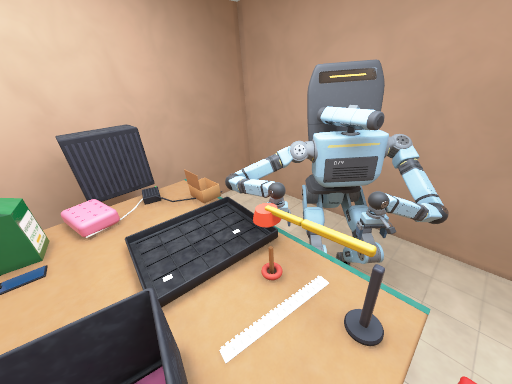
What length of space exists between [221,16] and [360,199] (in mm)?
2562

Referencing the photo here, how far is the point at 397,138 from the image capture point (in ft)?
3.936

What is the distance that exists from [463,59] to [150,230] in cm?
227.6

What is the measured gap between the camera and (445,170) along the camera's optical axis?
170.4 cm

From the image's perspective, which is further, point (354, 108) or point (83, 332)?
point (354, 108)

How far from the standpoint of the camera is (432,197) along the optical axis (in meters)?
1.040

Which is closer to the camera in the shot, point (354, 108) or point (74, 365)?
point (74, 365)

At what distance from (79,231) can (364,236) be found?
1744mm

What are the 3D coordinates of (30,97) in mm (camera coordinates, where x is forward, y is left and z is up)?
(1671, 1754, 735)

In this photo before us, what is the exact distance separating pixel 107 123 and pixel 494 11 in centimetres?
296.3

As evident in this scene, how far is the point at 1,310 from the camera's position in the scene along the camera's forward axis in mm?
877

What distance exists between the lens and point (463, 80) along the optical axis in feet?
4.790

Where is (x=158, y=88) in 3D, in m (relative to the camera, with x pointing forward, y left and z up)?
(2.263, 1.027, 1.090)

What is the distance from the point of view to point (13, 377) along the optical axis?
460 millimetres

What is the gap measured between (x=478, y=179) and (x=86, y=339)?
2.351 meters

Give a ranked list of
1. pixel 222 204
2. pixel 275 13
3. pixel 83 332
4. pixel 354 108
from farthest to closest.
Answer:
pixel 275 13
pixel 222 204
pixel 354 108
pixel 83 332

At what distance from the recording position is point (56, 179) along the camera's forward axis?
6.293ft

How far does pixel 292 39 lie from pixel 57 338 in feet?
8.912

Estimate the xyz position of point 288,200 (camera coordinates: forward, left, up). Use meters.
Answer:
(2.976, -0.450, -0.118)

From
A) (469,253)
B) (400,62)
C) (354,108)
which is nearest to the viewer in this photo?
(354,108)

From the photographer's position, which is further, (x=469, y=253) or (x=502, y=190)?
(x=469, y=253)

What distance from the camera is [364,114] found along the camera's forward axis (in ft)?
3.361

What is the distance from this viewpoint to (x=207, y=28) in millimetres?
2423
